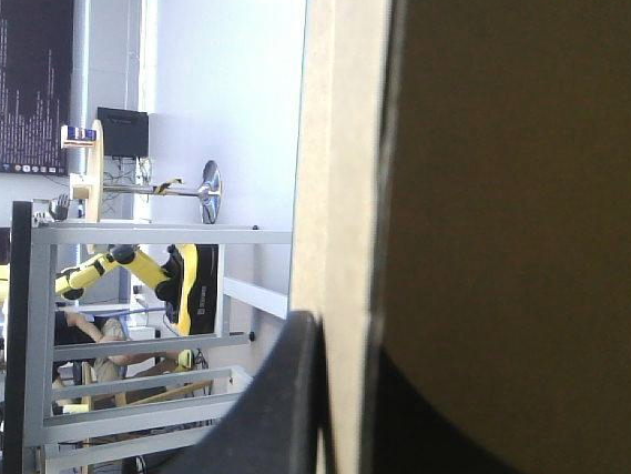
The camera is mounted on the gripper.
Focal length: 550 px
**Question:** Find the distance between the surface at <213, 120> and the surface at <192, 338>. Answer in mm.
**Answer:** 1147 mm

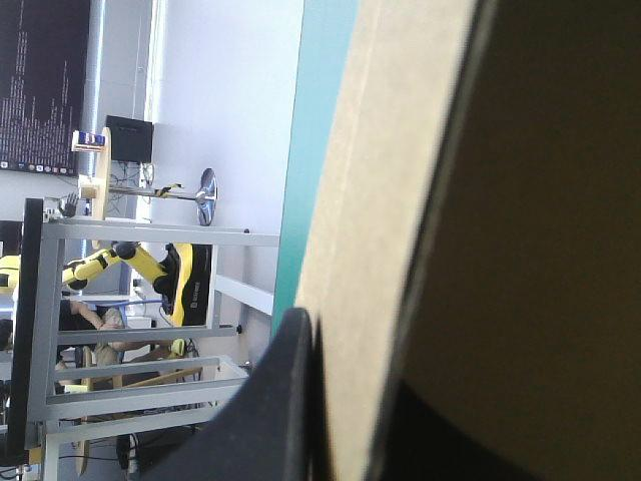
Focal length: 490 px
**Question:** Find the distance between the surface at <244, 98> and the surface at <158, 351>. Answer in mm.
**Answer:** 1528 mm

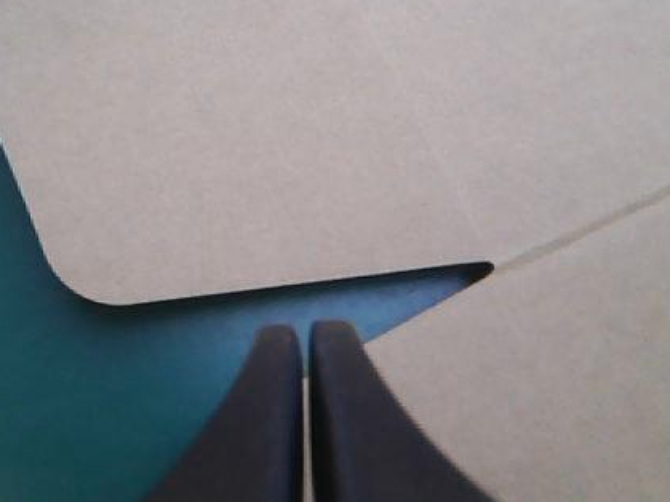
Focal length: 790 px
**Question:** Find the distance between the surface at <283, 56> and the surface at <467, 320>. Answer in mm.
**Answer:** 87 mm

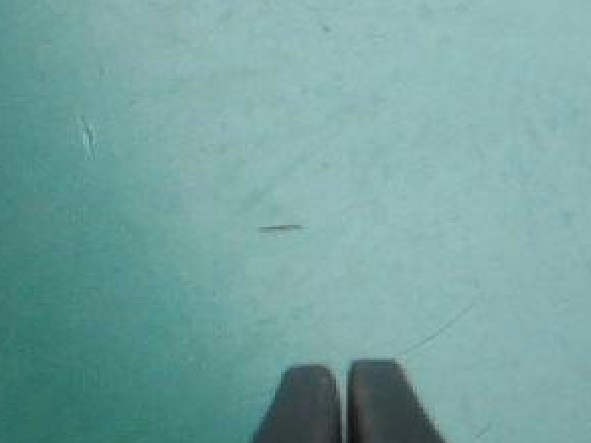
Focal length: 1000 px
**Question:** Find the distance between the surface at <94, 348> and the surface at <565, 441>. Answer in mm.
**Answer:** 108 mm

